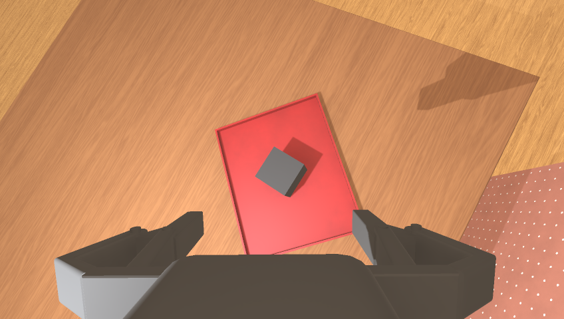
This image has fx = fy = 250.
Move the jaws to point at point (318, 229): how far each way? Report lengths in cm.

right: 5.8 centimetres / down: 11.0 centimetres

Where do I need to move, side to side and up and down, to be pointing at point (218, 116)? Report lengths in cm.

left: 13.0 centimetres / up: 8.2 centimetres

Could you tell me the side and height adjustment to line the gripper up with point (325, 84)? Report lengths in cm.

right: 7.7 centimetres / up: 14.0 centimetres

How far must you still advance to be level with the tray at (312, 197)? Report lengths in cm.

27.8 centimetres

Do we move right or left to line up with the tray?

right

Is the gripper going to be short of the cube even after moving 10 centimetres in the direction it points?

yes

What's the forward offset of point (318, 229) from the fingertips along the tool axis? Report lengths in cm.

26.1 centimetres

